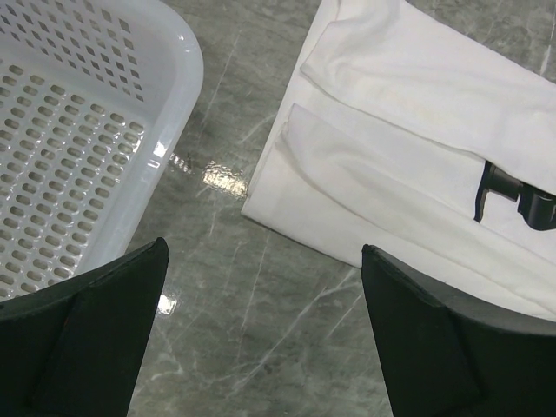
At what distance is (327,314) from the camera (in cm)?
28.9

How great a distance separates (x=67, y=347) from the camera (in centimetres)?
8.0

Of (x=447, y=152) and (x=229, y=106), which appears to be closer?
(x=229, y=106)

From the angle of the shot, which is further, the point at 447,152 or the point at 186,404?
the point at 447,152

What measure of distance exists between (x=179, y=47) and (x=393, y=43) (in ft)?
0.714

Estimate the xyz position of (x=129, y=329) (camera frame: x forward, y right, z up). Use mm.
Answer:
(113, -49, -40)

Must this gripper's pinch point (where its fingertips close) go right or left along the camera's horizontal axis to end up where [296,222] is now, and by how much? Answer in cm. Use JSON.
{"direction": "right", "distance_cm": 2.3}

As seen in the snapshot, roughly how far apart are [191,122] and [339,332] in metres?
0.216

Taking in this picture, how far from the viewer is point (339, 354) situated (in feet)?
0.950

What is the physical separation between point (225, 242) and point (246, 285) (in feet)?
0.128

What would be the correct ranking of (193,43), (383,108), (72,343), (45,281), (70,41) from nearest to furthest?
1. (72,343)
2. (193,43)
3. (70,41)
4. (45,281)
5. (383,108)

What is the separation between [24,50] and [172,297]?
215mm

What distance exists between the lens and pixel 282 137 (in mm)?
288

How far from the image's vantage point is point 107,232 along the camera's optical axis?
166 millimetres

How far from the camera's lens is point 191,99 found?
0.174m

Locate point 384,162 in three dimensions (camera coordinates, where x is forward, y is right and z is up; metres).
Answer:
(0.302, 0.096, 0.043)

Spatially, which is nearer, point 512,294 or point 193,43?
point 193,43

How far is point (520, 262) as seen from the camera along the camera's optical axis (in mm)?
314

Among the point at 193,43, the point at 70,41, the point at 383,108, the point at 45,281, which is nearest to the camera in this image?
the point at 193,43

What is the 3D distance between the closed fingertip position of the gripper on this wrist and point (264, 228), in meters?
0.134

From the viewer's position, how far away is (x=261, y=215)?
28.2cm

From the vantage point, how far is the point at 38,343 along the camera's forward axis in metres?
0.071

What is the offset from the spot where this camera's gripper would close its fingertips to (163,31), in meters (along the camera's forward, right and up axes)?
(0.024, -0.052, 0.110)

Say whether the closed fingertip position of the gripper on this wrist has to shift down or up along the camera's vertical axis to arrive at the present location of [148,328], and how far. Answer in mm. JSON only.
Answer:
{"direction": "down", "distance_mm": 27}

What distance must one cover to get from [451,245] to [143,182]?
266 mm

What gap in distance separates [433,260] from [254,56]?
0.775ft

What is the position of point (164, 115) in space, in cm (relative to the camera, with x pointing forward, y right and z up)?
(17.2, -5.7, 4.9)
